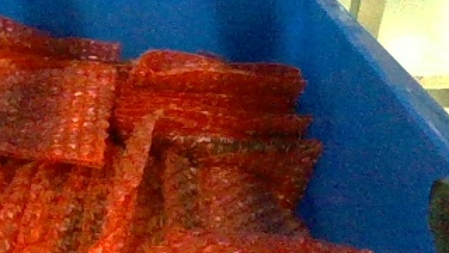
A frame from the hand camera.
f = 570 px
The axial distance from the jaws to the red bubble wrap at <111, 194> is 17.9 cm.
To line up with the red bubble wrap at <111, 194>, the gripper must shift left.
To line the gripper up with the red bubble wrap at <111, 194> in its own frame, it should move 3.2 cm to the left and 15.8 cm down.
